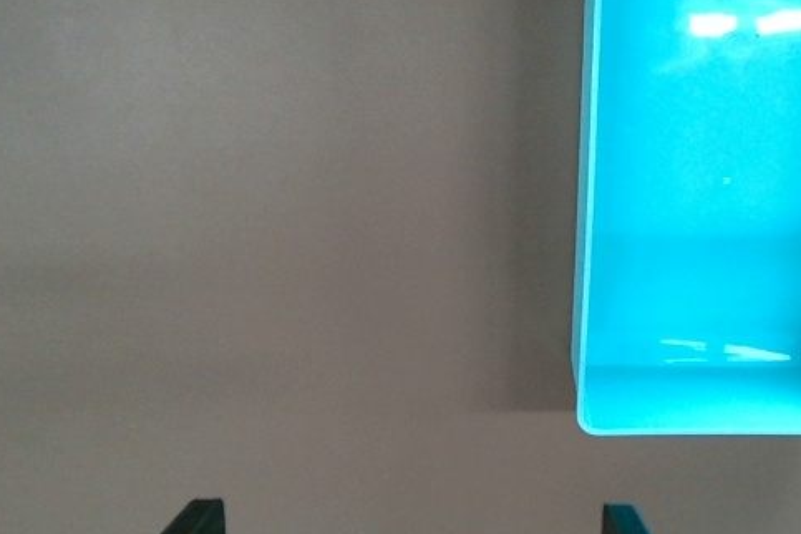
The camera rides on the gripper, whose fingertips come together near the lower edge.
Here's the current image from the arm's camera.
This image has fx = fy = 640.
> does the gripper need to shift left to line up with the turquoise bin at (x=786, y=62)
no
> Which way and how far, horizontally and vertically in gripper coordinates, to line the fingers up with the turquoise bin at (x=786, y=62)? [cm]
right by 25.0 cm and up by 18.6 cm
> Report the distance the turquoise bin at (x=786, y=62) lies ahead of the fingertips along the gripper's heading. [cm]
about 32.1 cm
